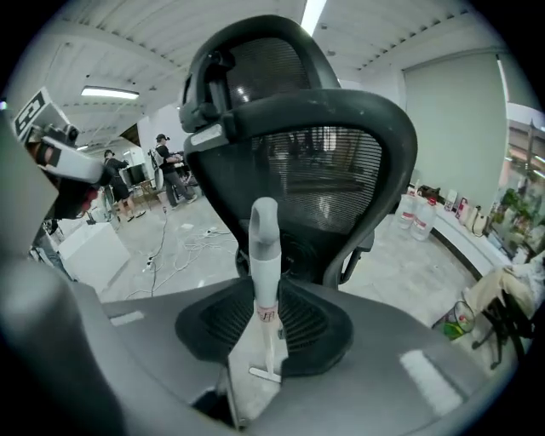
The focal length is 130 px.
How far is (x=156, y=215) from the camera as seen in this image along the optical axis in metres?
2.422

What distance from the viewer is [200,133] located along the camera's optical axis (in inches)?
6.52

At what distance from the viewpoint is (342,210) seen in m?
0.194

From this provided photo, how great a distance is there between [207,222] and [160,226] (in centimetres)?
105.8

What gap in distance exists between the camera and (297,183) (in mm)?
213

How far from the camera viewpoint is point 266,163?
0.716 feet

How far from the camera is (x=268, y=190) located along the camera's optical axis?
26.7 cm

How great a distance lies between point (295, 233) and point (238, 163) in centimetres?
21.6

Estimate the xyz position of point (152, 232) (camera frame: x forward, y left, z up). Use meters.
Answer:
(1.791, 2.107, -0.320)

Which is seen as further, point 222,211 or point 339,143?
point 222,211

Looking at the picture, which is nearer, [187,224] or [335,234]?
[335,234]

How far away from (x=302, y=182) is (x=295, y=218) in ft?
0.319

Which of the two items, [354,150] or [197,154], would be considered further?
[197,154]

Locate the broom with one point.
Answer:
(263, 246)

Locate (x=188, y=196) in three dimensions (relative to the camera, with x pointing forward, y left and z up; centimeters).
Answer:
(297.6, 212.0, 48.2)

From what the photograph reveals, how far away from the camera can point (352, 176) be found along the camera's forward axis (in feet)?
0.494

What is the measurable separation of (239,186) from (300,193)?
0.531ft

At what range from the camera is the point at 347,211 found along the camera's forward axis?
0.623 ft
